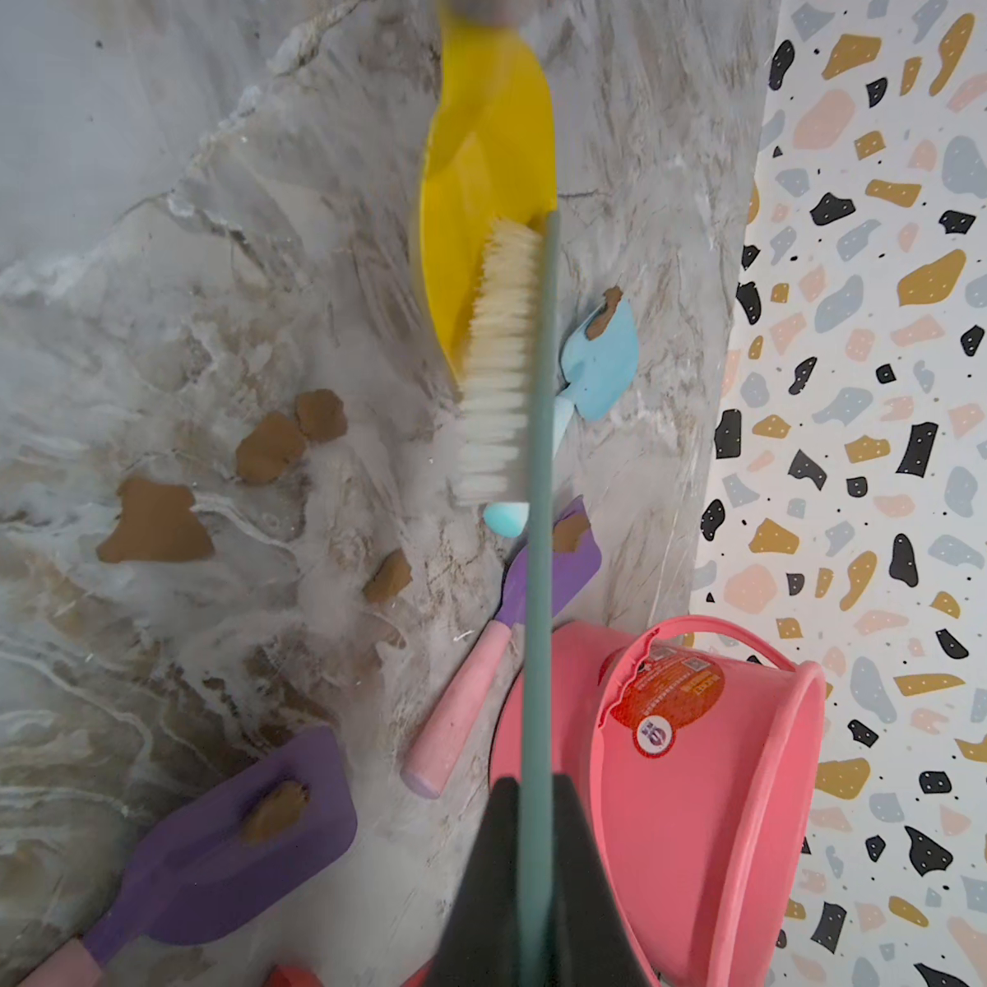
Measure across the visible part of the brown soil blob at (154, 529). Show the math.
Physical size: about 2.7 cm
Opposite edges: (154, 482), (155, 561)
Size in the image = sqrt((155 - 154)^2 + (561 - 482)^2) = 79 px
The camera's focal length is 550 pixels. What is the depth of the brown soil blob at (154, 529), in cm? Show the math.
Depth = focal length * physical size / size in the image = 550 * 2.7 / 79 = 18.8 cm
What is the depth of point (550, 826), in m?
0.075
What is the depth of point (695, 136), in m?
0.493
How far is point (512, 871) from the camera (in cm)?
7.2
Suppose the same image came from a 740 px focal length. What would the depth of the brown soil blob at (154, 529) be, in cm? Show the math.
Depth = focal length * physical size / size in the image = 740 * 2.7 / 79 = 25.3 cm
